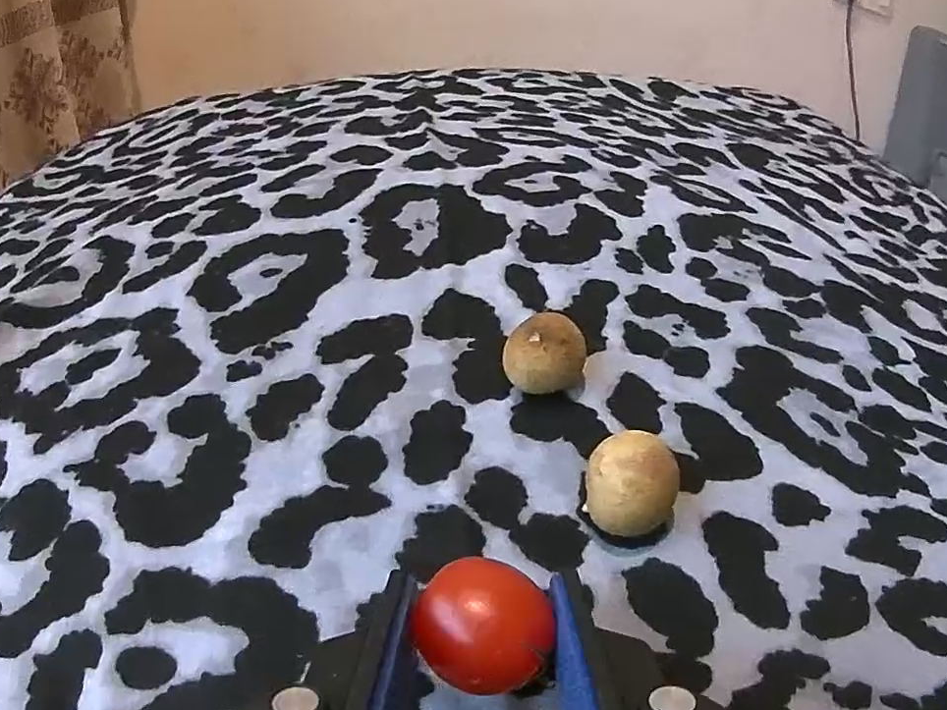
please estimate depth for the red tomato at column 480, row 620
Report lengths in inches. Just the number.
4
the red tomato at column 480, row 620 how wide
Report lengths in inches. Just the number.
1
